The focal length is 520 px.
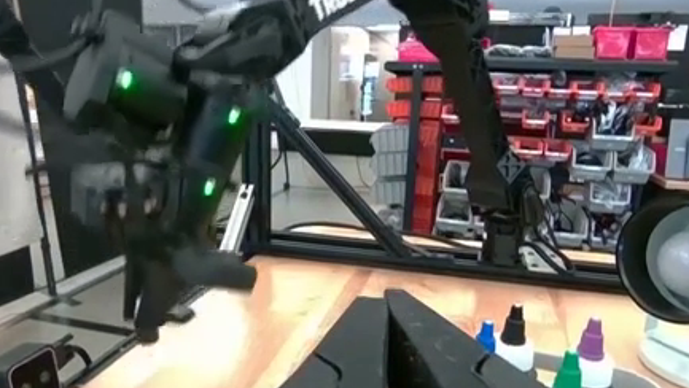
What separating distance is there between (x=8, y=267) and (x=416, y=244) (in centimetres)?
221.0

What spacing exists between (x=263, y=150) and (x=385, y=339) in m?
0.696

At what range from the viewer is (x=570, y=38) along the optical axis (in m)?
2.145

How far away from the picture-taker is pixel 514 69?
223.3 centimetres

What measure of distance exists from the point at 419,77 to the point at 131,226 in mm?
2383

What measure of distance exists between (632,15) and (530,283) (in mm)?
4208

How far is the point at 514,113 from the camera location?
2.237m

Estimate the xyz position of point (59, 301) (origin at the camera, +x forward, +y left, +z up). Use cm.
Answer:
(242.9, 137.5, -51.9)

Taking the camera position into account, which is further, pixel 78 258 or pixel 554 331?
pixel 78 258

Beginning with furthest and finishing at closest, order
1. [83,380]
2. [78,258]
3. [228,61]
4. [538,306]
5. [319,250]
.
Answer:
[78,258]
[319,250]
[538,306]
[83,380]
[228,61]

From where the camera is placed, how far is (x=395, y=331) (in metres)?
0.085

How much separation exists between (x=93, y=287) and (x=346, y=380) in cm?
290.9

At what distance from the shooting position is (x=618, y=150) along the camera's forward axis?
82.60 inches

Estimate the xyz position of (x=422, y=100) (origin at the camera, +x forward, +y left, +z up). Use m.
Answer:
(2.614, -0.387, 0.461)

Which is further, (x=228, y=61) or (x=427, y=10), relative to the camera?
(x=427, y=10)

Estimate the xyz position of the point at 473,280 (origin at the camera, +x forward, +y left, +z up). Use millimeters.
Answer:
(707, -176, -120)

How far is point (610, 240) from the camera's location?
217.6 centimetres

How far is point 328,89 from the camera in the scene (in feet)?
14.731

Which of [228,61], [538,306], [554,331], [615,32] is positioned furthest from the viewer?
[615,32]

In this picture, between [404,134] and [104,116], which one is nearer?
[104,116]

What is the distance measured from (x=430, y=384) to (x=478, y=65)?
0.569 metres

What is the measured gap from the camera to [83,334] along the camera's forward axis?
2.113m

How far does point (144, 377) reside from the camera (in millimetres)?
446
